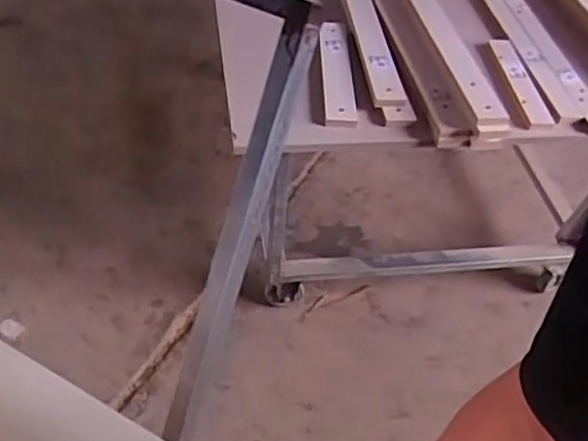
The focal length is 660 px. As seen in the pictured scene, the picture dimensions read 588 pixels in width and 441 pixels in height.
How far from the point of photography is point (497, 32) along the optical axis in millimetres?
1527

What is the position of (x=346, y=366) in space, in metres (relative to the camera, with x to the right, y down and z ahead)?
(0.128, 0.353, 1.590)

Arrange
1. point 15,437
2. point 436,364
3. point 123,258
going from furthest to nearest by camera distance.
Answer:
point 123,258, point 436,364, point 15,437

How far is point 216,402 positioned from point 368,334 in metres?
0.432

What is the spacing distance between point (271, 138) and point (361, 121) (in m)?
0.499

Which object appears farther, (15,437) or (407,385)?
(407,385)

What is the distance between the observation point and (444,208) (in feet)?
6.702

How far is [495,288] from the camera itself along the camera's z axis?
179.8cm

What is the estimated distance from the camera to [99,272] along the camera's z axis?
1.747 m

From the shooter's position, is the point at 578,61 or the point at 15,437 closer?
the point at 15,437

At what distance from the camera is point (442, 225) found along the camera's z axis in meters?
2.003

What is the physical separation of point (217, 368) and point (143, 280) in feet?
1.257

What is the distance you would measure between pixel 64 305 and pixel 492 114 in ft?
3.646

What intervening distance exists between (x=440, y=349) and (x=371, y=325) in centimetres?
18.1

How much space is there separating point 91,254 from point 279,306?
1.741 feet

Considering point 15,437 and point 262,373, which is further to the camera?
point 262,373

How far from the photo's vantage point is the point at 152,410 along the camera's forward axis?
149.0cm

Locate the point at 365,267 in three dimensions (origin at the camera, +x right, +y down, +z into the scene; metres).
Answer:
(0.179, 0.117, 1.646)

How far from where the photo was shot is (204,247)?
1948 millimetres

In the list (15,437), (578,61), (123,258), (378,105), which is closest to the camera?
(15,437)

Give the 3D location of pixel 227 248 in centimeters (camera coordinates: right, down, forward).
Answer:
(-8.4, 3.5, 83.2)

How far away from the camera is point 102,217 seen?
1.880 metres

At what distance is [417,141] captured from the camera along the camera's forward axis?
49.97 inches
